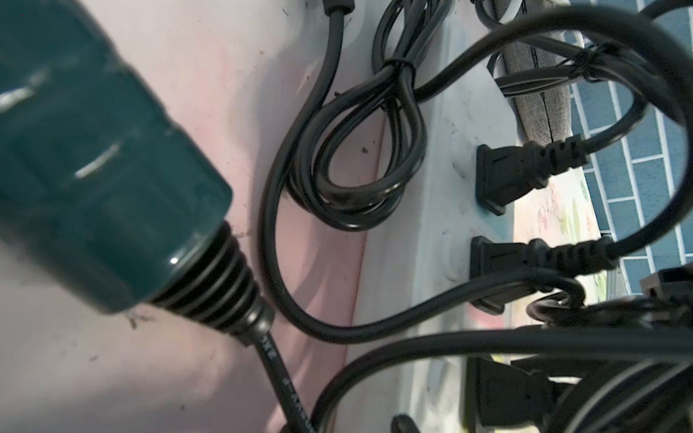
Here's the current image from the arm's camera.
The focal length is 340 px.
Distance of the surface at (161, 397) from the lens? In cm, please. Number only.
7.4
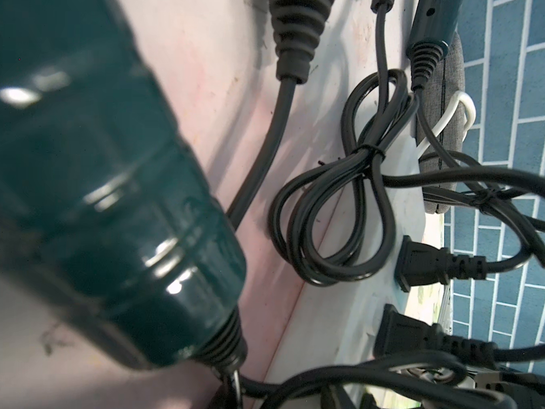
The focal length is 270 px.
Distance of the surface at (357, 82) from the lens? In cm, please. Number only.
15.5
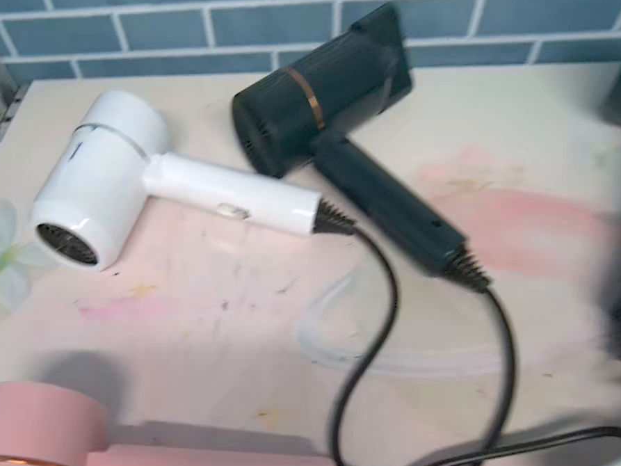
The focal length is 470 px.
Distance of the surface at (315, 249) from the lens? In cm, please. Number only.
35.7
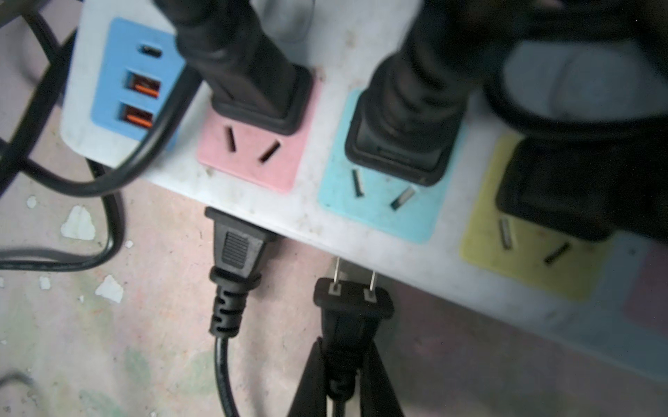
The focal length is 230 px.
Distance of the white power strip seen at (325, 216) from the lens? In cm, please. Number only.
7.1
